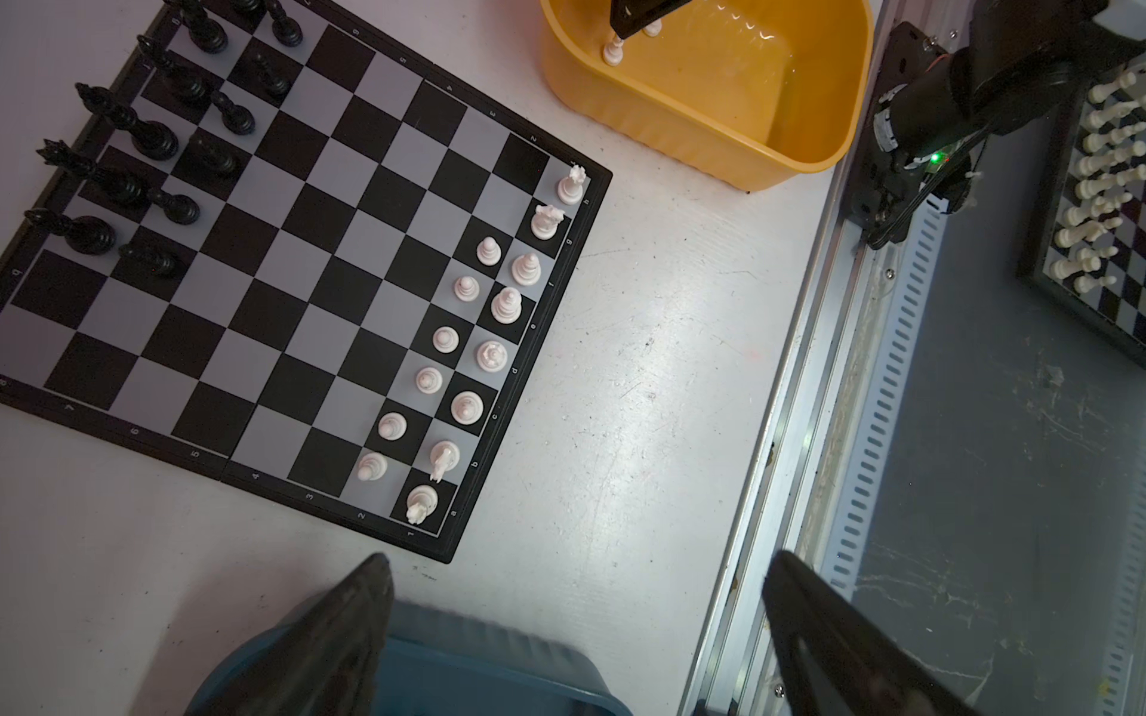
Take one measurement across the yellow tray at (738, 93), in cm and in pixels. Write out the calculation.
Physical span ≈ 22.7 cm
Opposite edges: (557, 95), (862, 95)
Span in pixels = 862 − 557 = 305 px
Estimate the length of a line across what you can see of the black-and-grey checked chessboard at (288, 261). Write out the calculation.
Physical span ≈ 28.0 cm
Opposite edges: (200, 473), (384, 35)
Span in pixels = √((384 − 200)² + (473 − 35)²) = 475 px
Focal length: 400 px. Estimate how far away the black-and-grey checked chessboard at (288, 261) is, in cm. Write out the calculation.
Depth = focal length × physical span / span in pixels = 400 × 28.0 / 475 = 23.6 cm
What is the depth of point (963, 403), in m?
0.390
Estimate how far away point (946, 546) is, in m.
0.376
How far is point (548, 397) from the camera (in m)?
0.297
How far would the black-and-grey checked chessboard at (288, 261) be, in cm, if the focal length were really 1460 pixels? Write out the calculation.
Depth = focal length × physical span / span in pixels = 1460 × 28.0 / 475 = 86.1 cm
